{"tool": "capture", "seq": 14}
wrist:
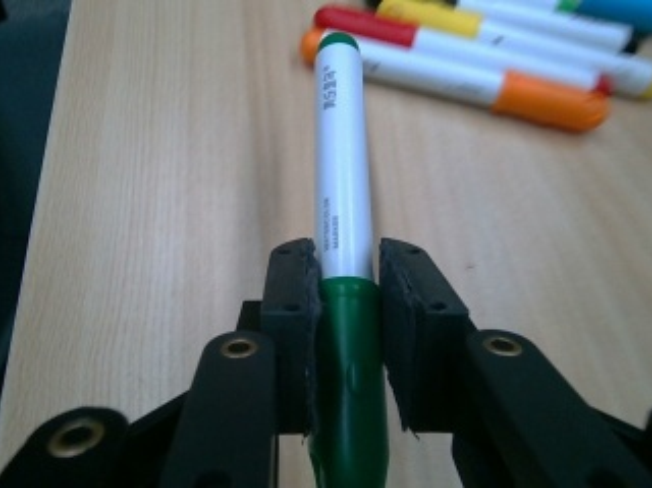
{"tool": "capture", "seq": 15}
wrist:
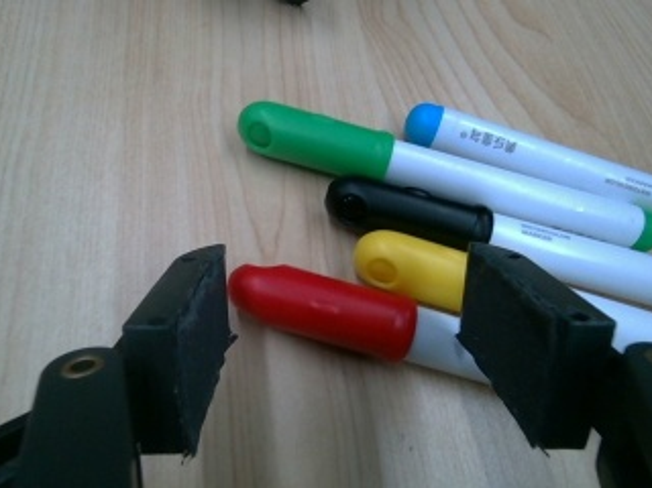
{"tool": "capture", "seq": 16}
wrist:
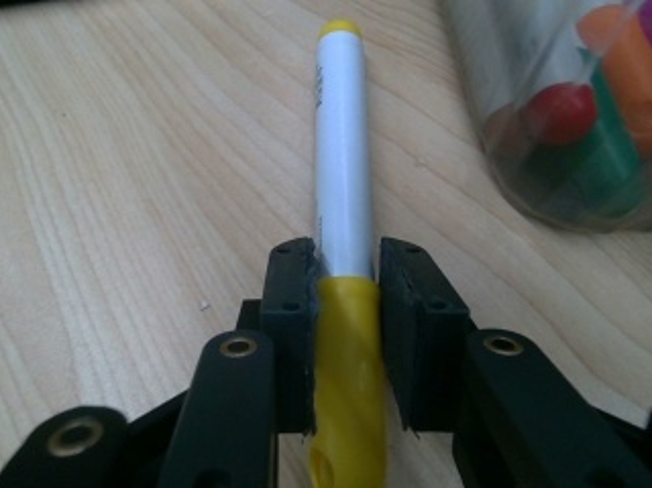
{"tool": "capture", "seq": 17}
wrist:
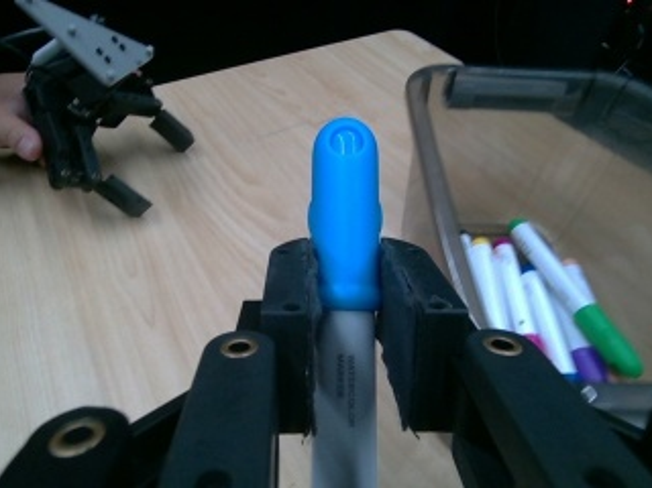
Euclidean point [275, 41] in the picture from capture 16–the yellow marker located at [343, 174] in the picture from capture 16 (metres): 0.079
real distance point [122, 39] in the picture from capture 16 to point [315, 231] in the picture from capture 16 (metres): 0.107
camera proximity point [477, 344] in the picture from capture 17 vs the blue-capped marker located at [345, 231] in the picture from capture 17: point [477, 344] in the picture from capture 17
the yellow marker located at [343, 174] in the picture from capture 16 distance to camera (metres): 0.099
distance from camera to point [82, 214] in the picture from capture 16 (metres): 0.121
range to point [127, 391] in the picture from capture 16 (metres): 0.102
